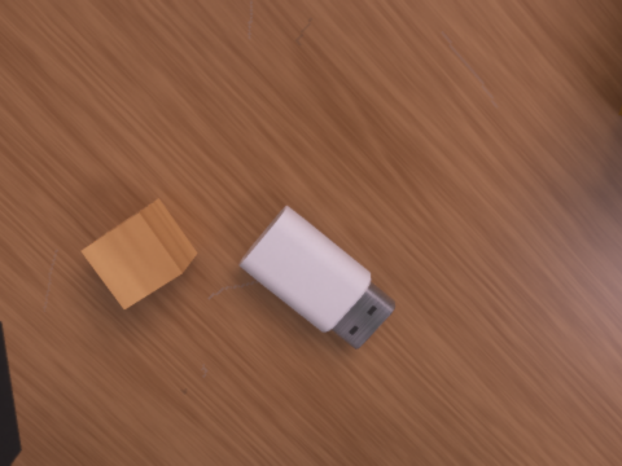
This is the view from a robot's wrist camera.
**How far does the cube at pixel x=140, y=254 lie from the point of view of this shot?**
15.3 centimetres

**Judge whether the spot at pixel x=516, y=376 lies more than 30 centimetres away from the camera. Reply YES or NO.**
NO

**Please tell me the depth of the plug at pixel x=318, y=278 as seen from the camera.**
15.8 centimetres

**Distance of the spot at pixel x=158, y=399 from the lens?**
18.1 centimetres

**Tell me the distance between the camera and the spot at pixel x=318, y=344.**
17.5 centimetres

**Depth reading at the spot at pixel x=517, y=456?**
18.0 centimetres

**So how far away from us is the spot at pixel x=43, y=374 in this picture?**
18.0 centimetres

